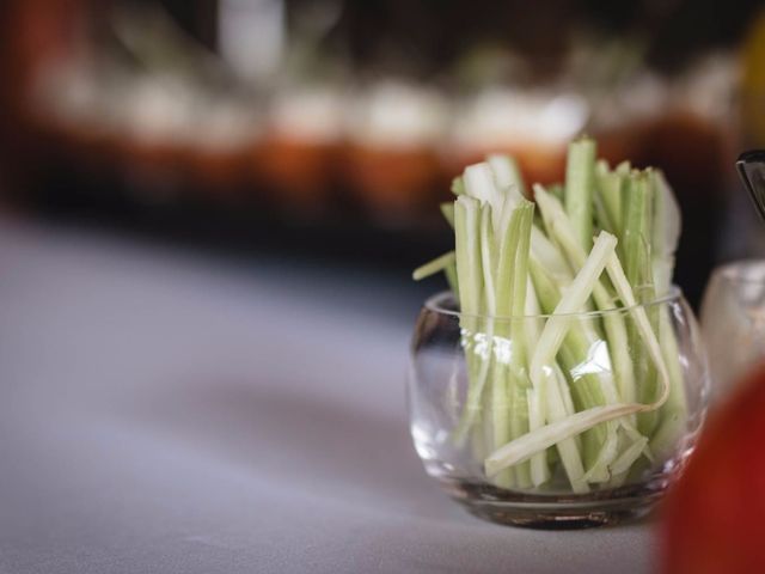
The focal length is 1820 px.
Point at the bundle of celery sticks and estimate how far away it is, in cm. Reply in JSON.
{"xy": [564, 322], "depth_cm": 47.6}
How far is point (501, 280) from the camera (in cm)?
48.6
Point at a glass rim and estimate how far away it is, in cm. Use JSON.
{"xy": [445, 294], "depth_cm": 53.6}
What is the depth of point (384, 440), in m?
0.617
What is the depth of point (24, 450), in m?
0.626
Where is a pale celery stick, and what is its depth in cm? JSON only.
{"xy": [519, 336], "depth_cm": 48.1}
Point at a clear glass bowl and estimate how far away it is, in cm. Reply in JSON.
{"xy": [558, 386], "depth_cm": 47.6}
